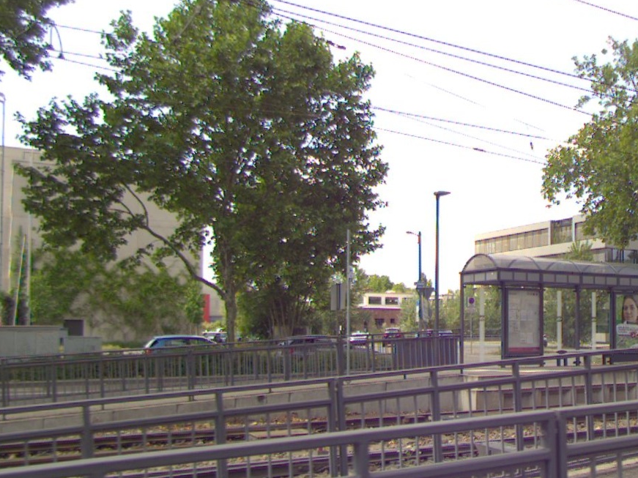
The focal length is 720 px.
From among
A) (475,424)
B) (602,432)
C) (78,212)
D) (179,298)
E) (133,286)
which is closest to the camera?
(602,432)

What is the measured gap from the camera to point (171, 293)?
66.1m

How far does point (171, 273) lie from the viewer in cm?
6631

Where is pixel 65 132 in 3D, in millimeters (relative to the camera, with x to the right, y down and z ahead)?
(-7971, -3245, 25938)

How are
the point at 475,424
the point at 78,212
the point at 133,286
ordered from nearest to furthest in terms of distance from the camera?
the point at 475,424 < the point at 78,212 < the point at 133,286

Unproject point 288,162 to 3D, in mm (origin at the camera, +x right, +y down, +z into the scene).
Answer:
(-870, -2367, 24397)

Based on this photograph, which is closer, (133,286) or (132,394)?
(132,394)

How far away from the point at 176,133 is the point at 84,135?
10.1ft

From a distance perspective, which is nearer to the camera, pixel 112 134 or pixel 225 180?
pixel 225 180

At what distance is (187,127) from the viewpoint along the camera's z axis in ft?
88.5

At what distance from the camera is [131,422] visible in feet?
36.8

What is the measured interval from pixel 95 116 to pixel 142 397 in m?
16.2

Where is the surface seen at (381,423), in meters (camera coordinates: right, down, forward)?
(0.98, 2.75, 11.08)

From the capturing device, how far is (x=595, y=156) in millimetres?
33569

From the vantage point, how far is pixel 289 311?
1568 inches

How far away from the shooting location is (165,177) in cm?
2708

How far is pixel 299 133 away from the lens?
26475mm

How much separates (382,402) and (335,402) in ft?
3.26

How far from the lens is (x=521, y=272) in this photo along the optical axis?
717 inches

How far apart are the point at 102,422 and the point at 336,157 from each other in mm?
15746

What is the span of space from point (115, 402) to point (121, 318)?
53588mm

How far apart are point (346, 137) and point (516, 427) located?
1699cm

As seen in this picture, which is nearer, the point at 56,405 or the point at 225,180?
the point at 56,405
